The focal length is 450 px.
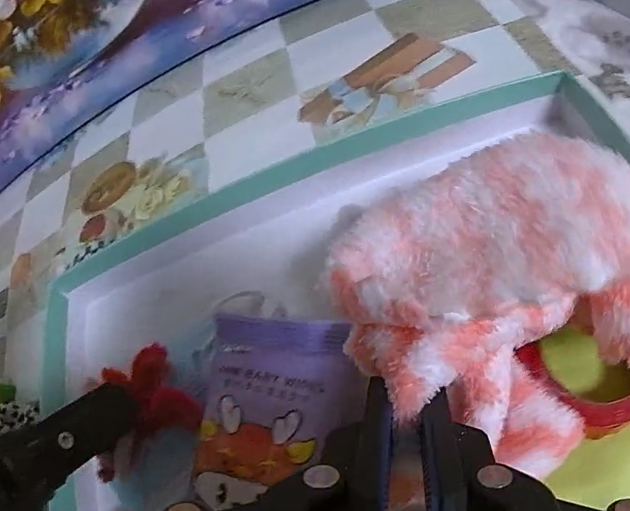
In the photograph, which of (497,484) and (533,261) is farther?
(533,261)

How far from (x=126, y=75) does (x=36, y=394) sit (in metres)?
0.257

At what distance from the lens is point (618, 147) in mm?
151

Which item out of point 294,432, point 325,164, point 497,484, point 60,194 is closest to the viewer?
point 497,484

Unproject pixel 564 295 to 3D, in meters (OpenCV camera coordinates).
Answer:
(0.061, 0.010, 0.097)

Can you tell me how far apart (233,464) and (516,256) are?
0.365ft

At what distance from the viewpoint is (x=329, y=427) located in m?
0.140

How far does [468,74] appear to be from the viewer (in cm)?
22.6

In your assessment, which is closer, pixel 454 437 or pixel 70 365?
pixel 454 437

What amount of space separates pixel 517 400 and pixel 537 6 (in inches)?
10.27

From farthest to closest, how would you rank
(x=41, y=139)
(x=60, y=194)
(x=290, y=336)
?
(x=41, y=139), (x=60, y=194), (x=290, y=336)

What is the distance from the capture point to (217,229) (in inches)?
8.67

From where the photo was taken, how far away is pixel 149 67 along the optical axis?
1.107 feet

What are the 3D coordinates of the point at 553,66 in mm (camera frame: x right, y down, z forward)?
(130, -110, 210)

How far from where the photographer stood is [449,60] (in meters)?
0.235

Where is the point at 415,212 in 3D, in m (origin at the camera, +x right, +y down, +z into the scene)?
(0.028, -0.012, 0.121)

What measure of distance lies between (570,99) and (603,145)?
0.029 meters

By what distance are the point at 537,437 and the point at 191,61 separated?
13.96 inches

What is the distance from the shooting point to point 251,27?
328 mm

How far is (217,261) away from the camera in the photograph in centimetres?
22.1

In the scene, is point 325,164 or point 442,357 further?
point 325,164

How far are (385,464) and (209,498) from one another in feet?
0.277

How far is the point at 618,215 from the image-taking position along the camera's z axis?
94 mm
